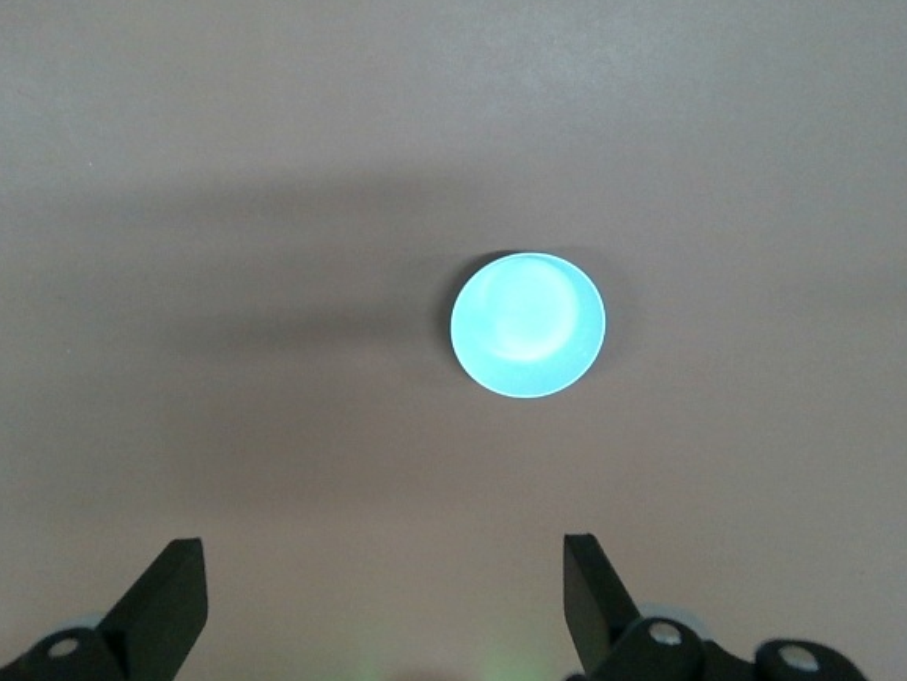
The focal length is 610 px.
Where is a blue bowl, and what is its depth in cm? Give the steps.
Pixel: (528, 324)
Opposite edges: (450, 325), (605, 325)
Span in pixels = 605 - 450 = 155 px
True span ≈ 12.4 cm
Depth = focal length * true span / span in pixels = 610 * 12.4 / 155 = 48.8 cm
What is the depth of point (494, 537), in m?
0.595
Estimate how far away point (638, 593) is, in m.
0.611
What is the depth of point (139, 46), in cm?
46.1
